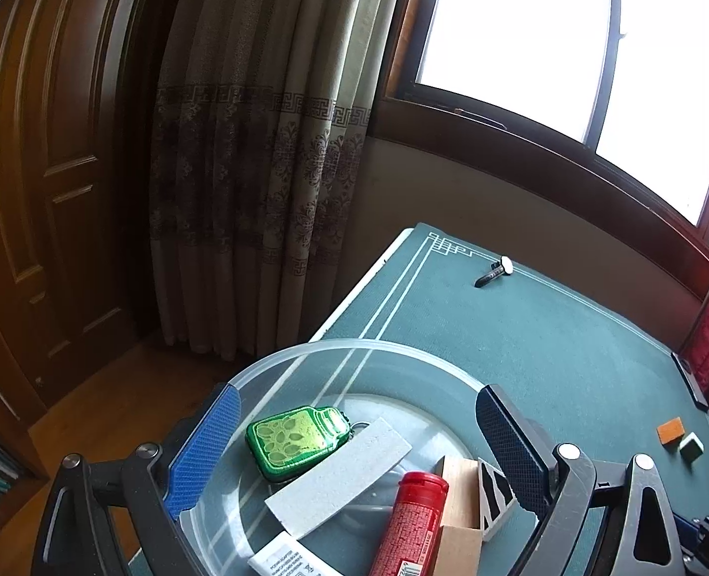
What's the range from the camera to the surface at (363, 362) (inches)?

Close to 10.3in.

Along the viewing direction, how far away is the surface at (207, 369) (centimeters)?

I'd estimate 103.2cm.

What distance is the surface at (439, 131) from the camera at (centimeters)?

Somewhere near 65.1cm.

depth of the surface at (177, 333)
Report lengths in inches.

Its depth is about 39.3in.

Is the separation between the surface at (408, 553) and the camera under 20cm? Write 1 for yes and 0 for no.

1

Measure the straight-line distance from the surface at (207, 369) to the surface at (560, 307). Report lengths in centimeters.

Roughly 111.3cm in a straight line.

